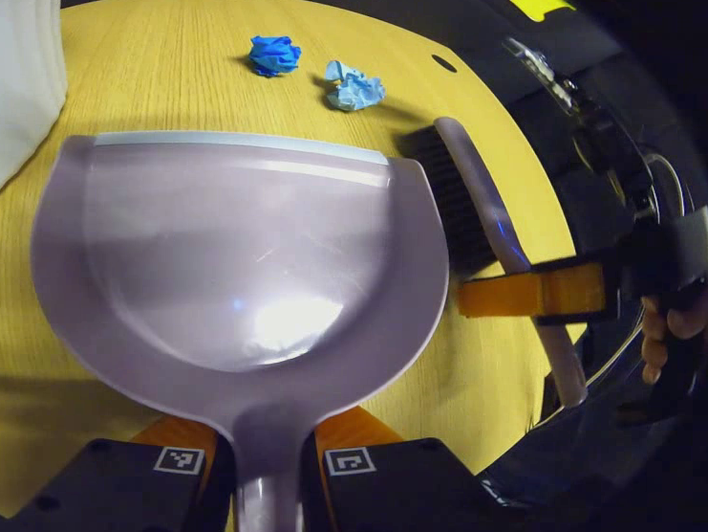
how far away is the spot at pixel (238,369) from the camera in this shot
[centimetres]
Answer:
About 11.9cm
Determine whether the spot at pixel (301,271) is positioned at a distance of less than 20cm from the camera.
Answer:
Yes
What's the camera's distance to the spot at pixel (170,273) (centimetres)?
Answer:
About 11.8cm
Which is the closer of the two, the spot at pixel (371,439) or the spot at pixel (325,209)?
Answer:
The spot at pixel (371,439)
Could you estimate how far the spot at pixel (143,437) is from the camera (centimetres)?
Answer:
About 6.8cm
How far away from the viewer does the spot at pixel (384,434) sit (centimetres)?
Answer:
About 9.2cm
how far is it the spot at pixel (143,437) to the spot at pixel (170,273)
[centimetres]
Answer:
About 8.2cm
